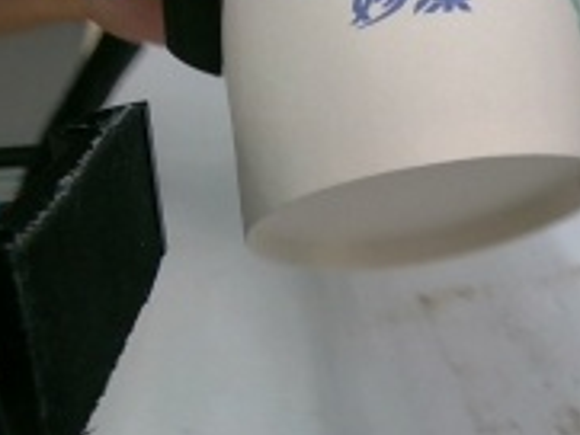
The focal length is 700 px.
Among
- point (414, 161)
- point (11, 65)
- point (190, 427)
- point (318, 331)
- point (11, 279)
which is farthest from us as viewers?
point (11, 65)

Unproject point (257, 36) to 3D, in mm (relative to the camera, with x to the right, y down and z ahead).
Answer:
(-5, -28, 107)

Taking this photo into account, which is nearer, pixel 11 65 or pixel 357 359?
pixel 357 359

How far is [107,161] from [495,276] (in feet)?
0.727

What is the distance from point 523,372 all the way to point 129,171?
19.1cm

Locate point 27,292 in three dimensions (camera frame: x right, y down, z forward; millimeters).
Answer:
(-26, 7, 73)

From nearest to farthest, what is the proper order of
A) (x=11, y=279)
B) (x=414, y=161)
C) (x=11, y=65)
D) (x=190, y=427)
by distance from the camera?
(x=11, y=279) < (x=414, y=161) < (x=190, y=427) < (x=11, y=65)

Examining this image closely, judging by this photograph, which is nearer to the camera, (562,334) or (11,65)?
(562,334)

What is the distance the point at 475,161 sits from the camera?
92 mm

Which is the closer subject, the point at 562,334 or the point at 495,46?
the point at 495,46

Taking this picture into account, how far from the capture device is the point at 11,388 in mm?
76

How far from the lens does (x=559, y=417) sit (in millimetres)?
230

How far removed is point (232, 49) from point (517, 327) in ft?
0.620

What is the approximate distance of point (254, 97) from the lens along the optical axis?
0.107 metres

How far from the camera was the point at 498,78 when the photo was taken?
9.4cm

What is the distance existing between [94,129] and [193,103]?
0.319m

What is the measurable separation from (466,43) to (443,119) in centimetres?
1.2

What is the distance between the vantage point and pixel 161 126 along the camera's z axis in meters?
0.393

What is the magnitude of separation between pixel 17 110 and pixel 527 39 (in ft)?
5.040

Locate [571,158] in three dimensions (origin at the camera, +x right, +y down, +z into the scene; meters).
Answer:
(0.041, -0.009, 0.096)

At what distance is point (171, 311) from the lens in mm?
282

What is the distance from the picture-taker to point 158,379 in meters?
0.257

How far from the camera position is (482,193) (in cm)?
10.5
